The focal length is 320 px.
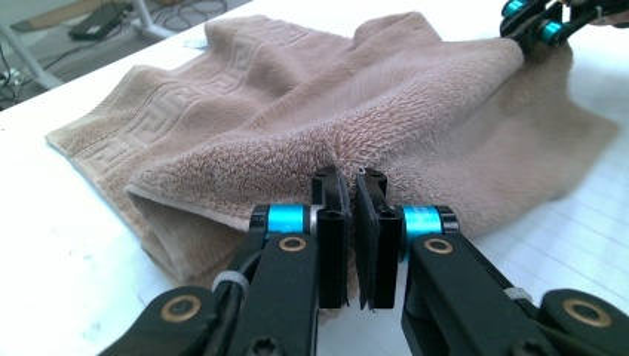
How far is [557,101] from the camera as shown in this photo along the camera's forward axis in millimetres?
296

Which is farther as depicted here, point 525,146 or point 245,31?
point 245,31

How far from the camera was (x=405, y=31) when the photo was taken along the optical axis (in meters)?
0.298

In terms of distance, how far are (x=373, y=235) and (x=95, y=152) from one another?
30.7 cm

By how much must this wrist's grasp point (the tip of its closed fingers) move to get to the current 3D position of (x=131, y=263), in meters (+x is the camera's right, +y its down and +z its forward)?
(-0.136, 0.051, 0.107)

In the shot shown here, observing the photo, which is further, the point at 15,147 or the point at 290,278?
the point at 15,147

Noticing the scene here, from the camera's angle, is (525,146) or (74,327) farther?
(525,146)

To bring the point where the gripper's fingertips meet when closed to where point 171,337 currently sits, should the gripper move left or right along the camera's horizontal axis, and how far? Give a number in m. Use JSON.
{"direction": "left", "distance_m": 0.032}

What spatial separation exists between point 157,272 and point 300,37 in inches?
12.80

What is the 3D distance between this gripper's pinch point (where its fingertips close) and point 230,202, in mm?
71

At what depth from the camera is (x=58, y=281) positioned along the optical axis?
0.214 m

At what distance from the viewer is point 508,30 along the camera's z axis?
0.267 metres

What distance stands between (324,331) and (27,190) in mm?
271

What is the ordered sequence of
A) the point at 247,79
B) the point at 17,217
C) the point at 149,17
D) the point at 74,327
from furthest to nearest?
the point at 149,17 > the point at 247,79 > the point at 17,217 > the point at 74,327

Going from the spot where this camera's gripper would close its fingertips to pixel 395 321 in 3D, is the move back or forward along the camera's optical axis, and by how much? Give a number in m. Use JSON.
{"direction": "forward", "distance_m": 0.075}

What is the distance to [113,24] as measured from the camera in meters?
1.843

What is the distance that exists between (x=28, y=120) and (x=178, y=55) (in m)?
0.174

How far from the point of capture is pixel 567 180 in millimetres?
248

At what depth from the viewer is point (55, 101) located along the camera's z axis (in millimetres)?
354

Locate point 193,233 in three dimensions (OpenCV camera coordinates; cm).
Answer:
(-7.0, 3.2, 18.5)

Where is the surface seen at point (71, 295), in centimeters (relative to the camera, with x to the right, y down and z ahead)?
(-15.7, 7.6, 20.7)

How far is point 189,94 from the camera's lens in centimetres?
32.3

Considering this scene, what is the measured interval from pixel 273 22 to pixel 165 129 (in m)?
0.225

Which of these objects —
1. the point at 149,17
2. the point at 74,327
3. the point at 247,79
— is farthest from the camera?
the point at 149,17

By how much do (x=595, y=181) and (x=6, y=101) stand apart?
6.446ft

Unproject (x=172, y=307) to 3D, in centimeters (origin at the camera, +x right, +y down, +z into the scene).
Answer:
(-2.5, 2.3, 5.6)

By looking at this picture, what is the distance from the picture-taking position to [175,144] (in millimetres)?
293
